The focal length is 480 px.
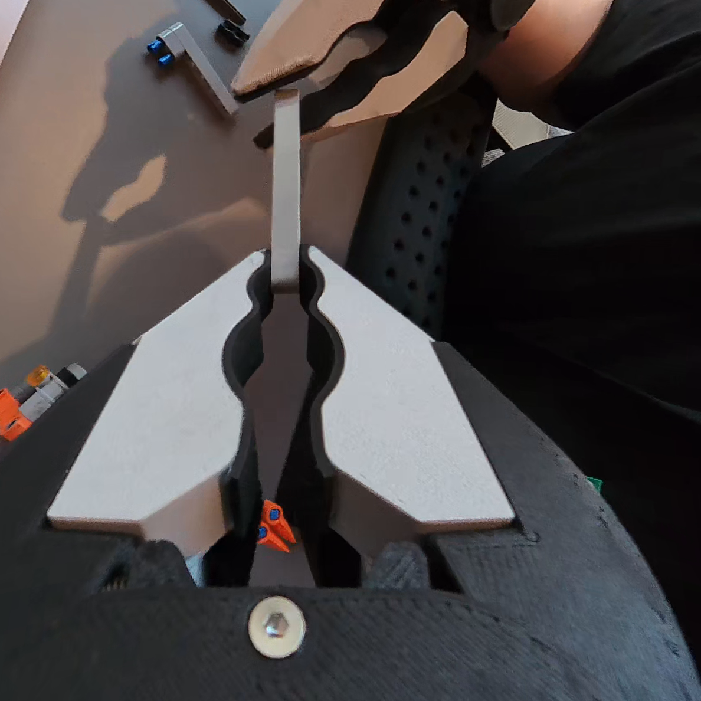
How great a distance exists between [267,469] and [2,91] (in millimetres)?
250

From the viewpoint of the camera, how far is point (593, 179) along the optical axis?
12.64 inches

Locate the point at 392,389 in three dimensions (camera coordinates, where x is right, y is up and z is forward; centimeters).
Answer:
(0.6, -0.6, 8.7)

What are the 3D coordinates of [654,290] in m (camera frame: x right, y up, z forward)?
(0.166, 0.037, 0.287)

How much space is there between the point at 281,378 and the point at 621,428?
0.630 feet

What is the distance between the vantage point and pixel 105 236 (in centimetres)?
22.3

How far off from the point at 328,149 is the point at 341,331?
250 mm

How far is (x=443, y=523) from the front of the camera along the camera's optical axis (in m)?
0.069

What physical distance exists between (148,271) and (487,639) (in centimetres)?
23.4

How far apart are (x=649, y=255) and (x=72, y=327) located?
0.315 metres

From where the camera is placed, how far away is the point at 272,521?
19.3 centimetres

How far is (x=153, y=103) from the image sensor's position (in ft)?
0.748

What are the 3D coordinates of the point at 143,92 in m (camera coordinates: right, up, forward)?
(-0.110, 0.136, 0.224)

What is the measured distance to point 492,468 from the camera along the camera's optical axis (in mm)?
77

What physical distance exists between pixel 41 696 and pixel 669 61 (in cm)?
43.1

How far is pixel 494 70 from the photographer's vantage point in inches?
14.79

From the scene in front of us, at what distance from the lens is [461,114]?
1.212 ft

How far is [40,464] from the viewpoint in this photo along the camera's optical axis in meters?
0.069
